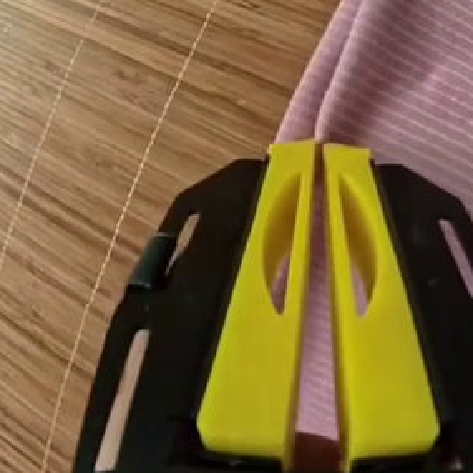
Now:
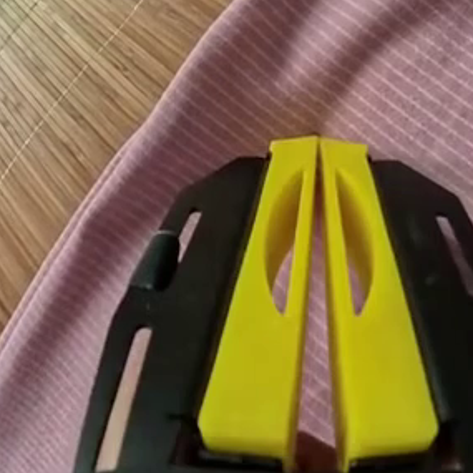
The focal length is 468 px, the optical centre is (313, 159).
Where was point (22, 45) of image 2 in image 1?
[117, 14]
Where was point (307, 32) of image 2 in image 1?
out of view
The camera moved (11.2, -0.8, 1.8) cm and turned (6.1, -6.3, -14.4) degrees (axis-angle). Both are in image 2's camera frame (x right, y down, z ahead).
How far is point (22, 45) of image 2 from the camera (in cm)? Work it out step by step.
Match in image 1: (117, 14)
Lens distortion: too large to triangulate
Depth by eye ≈ 24.4 cm
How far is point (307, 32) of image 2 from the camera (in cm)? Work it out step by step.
Match in image 1: out of view, so can't triangulate
Depth by eye ≈ 17.8 cm
